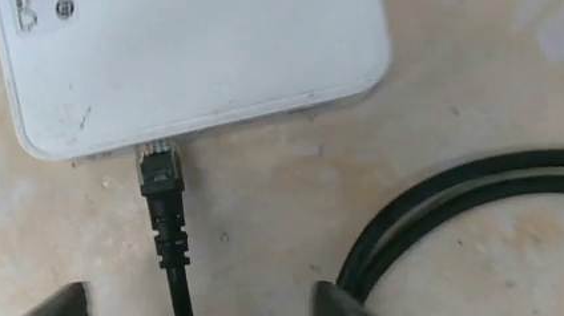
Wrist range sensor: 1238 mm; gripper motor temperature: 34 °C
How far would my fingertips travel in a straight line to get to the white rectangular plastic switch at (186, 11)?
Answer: 2.9 inches.
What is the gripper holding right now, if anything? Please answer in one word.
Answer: Nothing
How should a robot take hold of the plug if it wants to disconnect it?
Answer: Grip the plug by its body, press the locking tab if it has one, and pull straight out instead of tugging the cable.
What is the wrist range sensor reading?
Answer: The wrist range sensor reads 1238 mm.
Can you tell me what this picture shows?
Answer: A white box with rounded corners lies on a mottled beige surface with a black network-style cable at its edge, and more black cable curves off to the right.
